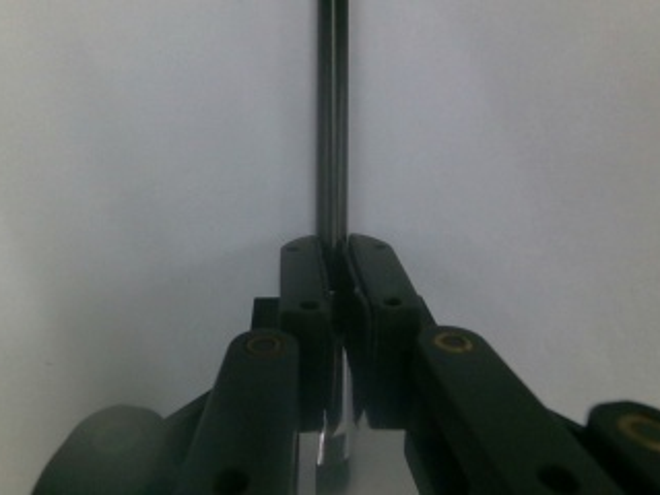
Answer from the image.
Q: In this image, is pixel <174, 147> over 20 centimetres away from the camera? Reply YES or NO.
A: NO
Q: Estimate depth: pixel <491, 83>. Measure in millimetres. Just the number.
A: 111
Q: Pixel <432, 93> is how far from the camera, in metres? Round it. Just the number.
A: 0.11
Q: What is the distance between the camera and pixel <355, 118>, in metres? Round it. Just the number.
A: 0.11
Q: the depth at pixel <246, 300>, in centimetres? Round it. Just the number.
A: 11
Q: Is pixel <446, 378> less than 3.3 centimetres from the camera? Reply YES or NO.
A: NO
